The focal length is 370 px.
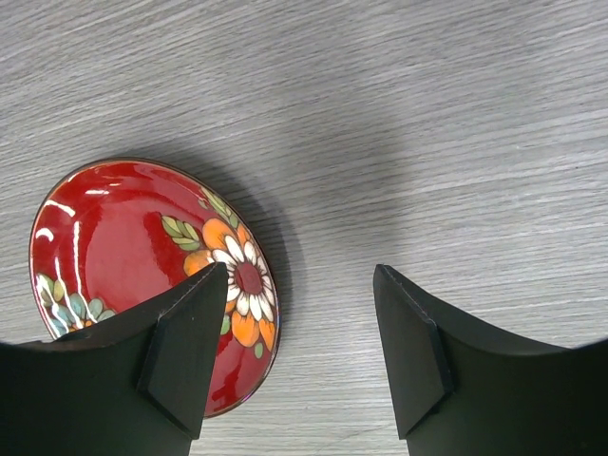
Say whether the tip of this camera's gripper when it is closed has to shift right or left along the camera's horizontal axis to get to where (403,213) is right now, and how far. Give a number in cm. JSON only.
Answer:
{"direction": "right", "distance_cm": 5.0}

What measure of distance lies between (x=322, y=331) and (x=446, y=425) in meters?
0.135

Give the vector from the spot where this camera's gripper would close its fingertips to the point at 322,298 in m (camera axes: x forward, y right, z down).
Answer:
(0.051, 0.012, 0.020)

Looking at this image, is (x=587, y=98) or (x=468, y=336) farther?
(x=587, y=98)

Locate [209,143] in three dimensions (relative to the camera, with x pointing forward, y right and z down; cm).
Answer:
(19.3, -5.0, -4.3)

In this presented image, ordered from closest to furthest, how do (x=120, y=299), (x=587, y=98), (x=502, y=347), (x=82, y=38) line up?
1. (x=502, y=347)
2. (x=587, y=98)
3. (x=82, y=38)
4. (x=120, y=299)

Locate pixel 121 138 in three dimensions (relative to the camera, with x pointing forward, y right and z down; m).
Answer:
(0.204, -0.102, -0.049)

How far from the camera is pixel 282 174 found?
188 millimetres

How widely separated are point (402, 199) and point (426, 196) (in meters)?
0.011

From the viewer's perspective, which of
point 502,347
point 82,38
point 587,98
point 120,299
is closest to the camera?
point 502,347

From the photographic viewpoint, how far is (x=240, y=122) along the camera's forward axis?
0.610 feet

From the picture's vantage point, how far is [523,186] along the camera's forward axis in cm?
16.3

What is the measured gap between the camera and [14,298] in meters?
0.257

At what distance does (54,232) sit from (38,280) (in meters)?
0.035

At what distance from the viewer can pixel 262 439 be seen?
237mm

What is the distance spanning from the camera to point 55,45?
199 millimetres

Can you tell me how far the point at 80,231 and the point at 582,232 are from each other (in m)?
0.258

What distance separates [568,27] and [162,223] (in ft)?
0.675

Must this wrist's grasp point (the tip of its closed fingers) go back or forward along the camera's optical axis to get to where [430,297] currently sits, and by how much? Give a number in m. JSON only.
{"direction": "back", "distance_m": 0.044}

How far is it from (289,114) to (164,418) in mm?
138

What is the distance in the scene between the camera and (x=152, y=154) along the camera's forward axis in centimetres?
20.2

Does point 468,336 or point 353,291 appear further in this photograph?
point 353,291

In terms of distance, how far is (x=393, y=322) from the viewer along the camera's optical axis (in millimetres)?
117

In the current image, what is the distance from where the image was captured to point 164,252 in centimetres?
20.9

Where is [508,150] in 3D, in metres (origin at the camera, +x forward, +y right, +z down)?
(0.161, 0.089, -0.034)

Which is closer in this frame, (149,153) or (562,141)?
(562,141)

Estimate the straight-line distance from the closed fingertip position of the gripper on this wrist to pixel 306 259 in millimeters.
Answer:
48
